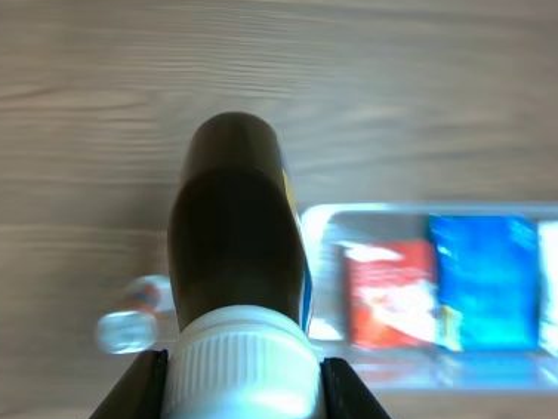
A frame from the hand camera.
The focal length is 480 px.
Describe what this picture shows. A gripper holds a dark brown bottle with a white cap above a wood-grain surface, with a clear tray of red and blue packets on the right and a small clear item on the left.
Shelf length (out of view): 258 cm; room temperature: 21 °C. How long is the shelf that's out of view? 258 cm
How much is the distance from pixel <354, 326> to pixel <503, 363> (mm)? A rough figure will do. 160mm
what is distance of the container at <477, 212> to the camera
(Unit: mm) A rough figure will do. 462mm
Estimate how far the container at <477, 212> lies from pixel <14, 123> in the physical scene. (Unit: mm) A rough figure will do. 428mm
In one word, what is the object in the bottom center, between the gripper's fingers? Bottle
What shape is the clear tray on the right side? Rectangular with rounded corners
Pixel <370, 156> and pixel <194, 102>: distance (mm)? A rough figure will do. 167mm
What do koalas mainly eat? Eucalyptus leaves
